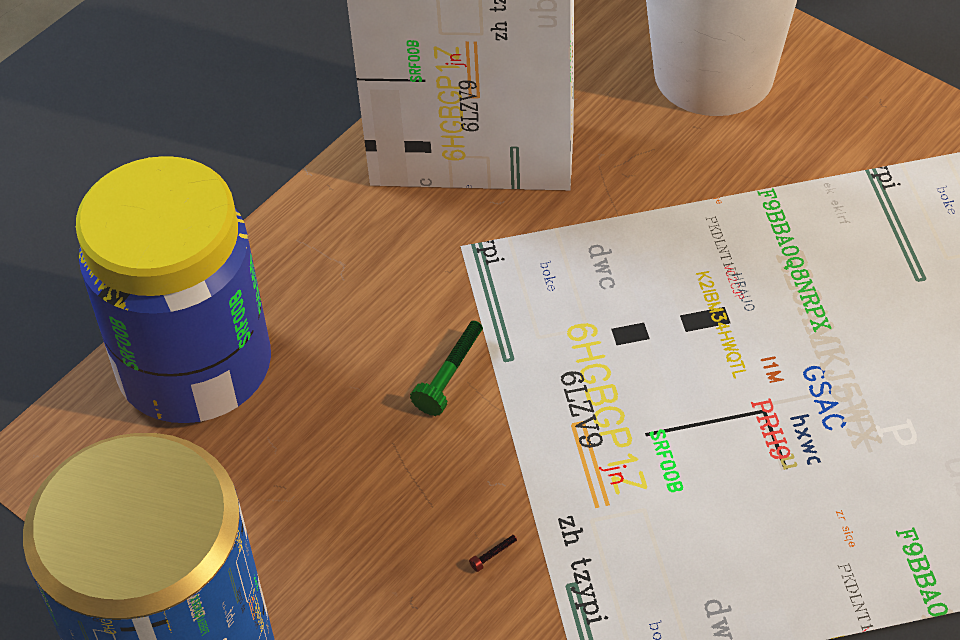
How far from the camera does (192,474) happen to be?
0.584 meters

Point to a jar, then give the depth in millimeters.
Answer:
[173, 288], 677 millimeters

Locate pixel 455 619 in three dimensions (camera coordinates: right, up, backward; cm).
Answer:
(-0.9, -10.8, -68.7)

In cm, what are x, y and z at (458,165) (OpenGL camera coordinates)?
(-0.9, 6.5, -80.2)

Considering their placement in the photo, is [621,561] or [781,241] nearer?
[621,561]

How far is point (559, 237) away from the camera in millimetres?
795

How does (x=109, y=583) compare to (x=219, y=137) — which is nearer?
(x=109, y=583)

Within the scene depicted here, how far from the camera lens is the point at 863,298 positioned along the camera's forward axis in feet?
2.524

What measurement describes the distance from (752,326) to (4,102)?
35.3 centimetres

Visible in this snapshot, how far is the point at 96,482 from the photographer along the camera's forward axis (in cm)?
58.3

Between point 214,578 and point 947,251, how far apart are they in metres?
0.363

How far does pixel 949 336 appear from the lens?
0.756 meters

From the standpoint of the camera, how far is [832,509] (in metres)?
0.709

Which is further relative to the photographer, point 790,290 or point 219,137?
point 219,137

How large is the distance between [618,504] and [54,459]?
0.219 metres

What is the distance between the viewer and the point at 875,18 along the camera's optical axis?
86.9 centimetres

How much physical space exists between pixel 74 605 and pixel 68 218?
289mm

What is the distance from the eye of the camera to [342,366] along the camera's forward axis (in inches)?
29.86
